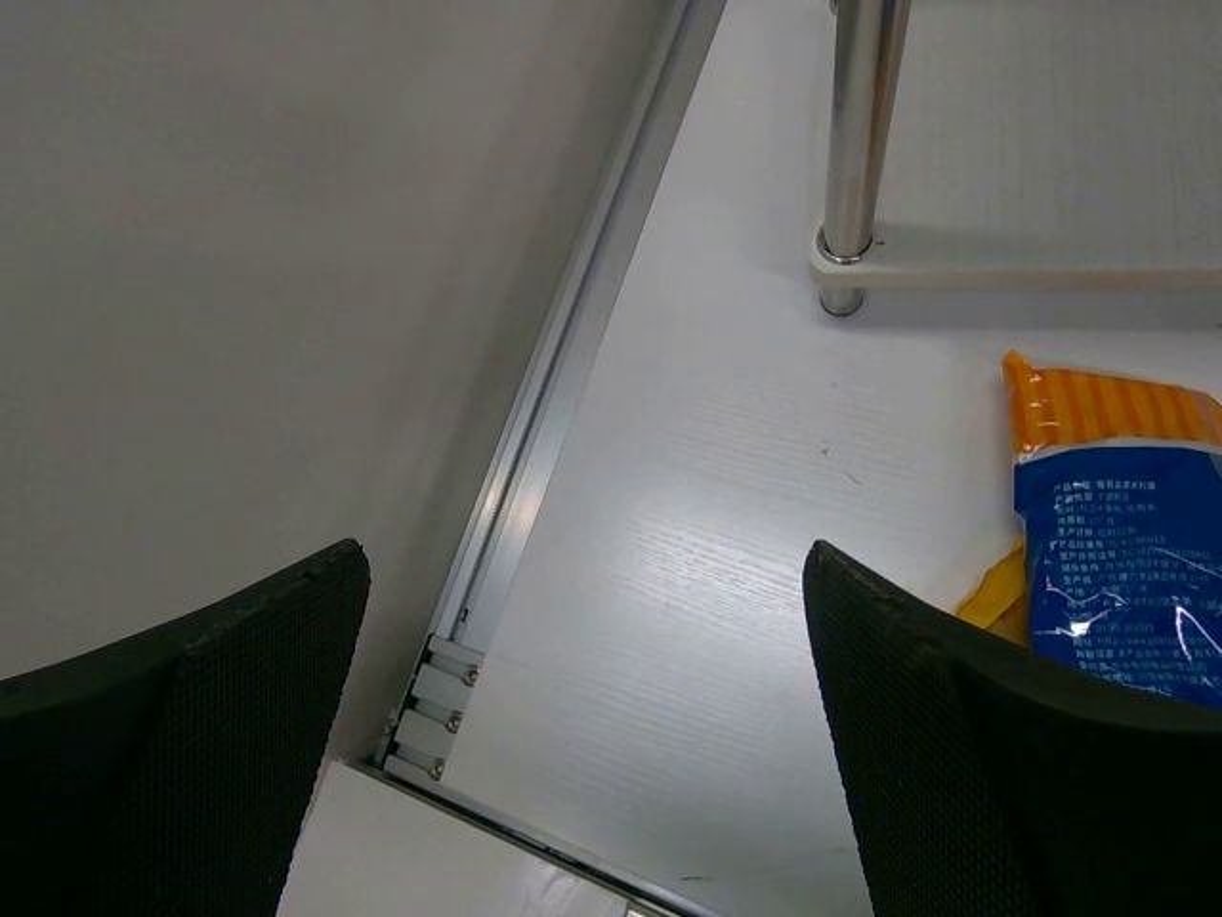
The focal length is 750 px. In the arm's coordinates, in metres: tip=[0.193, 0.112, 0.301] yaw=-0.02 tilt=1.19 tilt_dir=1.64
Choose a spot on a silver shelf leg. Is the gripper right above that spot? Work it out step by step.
Silver shelf leg: pixel (871, 27)
Going straight down, the gripper lands at: (719, 644)
Offset right in the picture ≈ 0.080 m
Offset up in the picture ≈ 0.195 m
Picture right, in the arm's axes = (cos(yaw), sin(yaw)) = (cos(-0.02), sin(-0.02)) = (1.000, -0.020)
Picture up, in the arm's axes = (-sin(yaw), cos(yaw)) = (0.020, 1.000)
Move = offset right * picture right + offset up * picture up = 0.080 * (1.000, -0.020) + 0.195 * (0.020, 1.000) = (0.084, 0.193) m
New position = tip + move = (0.193, 0.112) + (0.084, 0.193) = (0.277, 0.305) m
Distance to move = sqrt(0.084^2 + 0.193^2) = 0.210 m
Lined up (within 0.02 m)? 0.210 >= 0.02, so no
